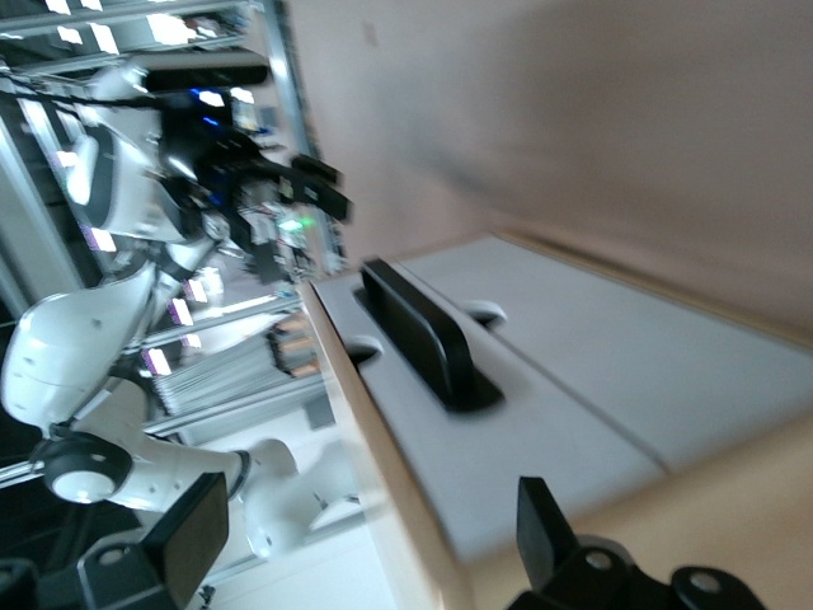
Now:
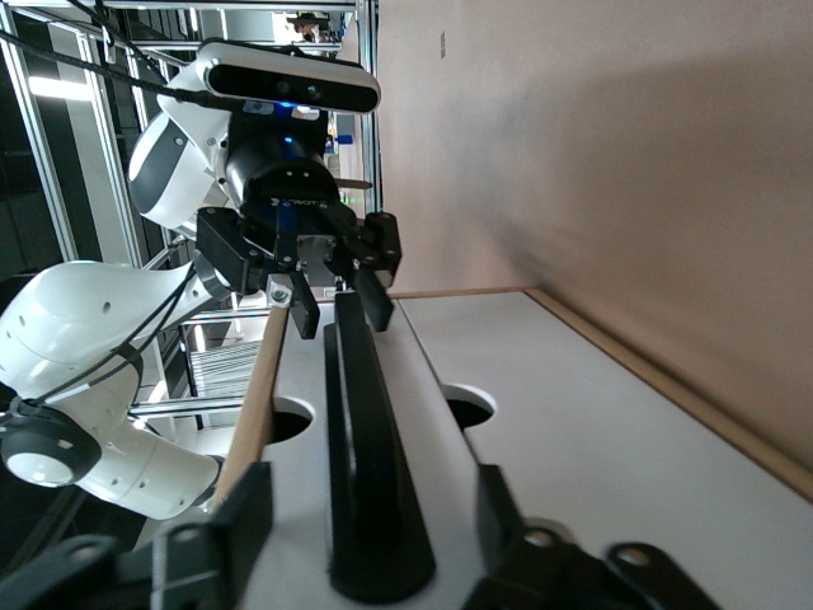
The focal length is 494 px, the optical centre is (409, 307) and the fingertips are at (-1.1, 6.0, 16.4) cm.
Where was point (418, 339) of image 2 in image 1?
[426, 283]
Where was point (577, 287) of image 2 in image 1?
[536, 223]
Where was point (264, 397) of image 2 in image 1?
[341, 340]
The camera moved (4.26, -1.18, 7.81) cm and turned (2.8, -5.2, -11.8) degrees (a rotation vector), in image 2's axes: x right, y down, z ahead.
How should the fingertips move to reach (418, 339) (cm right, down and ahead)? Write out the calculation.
In image 1: (426, 283)
Lens distortion: small
Corrected for the turn = (426, 283) rotated by (-2.8, 5.2, 11.8) degrees = (473, 316)
Disparity in x = 473 - 418 = 55 px
Pixels from centre = 473 - 409 = 64 px
Depth = (focal length · move right - pixels from centre · move ahead) / disparity = (494 · 4.26 - 64 · 7.81) / 55 = (2104.44 - 499.84) / 55 = 1604.6 / 55 = 29.2 cm
Right of the camera = (x - centre x) · depth / focal length = (418 - 409) · 29.2 / 494 = 0.5 cm
Down from the camera = (y - centre y) · depth / focal length = (339 - 307) · 29.2 / 494 = 1.9 cm
From the fingertips = (right, down, depth) - fingertips = (0.5, 1.9, 29.2) - (-1.1, 6.0, 16.4) = (1.6, -4.1, 12.8) cm
Would closing now pinch that exact spot? no
